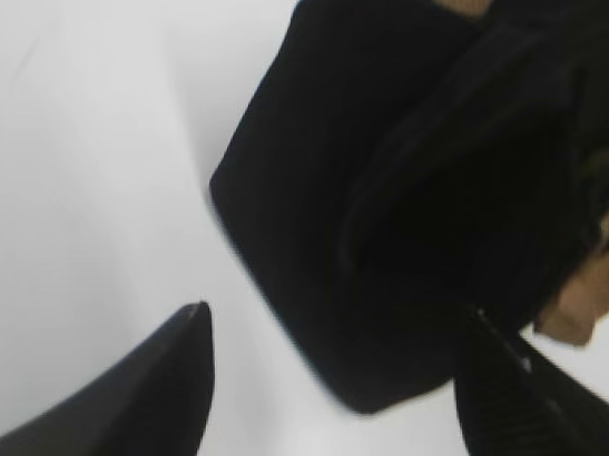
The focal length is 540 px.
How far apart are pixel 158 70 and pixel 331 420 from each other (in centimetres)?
19.3

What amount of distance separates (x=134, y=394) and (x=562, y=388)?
64 millimetres

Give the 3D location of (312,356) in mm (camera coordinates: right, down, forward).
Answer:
(3, 55, 236)

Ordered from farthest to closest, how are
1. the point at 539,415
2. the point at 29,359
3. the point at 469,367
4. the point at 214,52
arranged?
the point at 214,52, the point at 29,359, the point at 469,367, the point at 539,415

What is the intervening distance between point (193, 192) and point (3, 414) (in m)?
0.11

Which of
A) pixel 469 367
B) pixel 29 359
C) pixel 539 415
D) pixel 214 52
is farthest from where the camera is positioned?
pixel 214 52

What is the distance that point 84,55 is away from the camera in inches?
11.07

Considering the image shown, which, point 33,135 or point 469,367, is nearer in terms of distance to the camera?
point 469,367

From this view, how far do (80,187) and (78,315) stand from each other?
0.06 metres

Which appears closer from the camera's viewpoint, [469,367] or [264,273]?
[469,367]

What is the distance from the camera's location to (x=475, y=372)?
104 mm

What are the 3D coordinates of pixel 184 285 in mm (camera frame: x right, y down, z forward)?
(-52, 25, 242)

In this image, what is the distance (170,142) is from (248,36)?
0.283 feet

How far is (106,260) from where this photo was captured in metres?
0.24

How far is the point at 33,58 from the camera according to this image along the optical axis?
0.28 meters

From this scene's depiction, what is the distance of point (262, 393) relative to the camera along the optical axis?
0.757ft

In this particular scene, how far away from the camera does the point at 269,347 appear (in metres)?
0.24

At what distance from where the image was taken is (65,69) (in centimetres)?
27.5

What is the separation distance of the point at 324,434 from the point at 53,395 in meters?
0.10

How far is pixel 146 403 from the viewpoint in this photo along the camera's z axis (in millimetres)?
83

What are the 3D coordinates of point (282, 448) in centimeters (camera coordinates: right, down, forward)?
(-0.9, 8.7, 22.3)

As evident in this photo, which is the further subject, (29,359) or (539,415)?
(29,359)

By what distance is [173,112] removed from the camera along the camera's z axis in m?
0.28
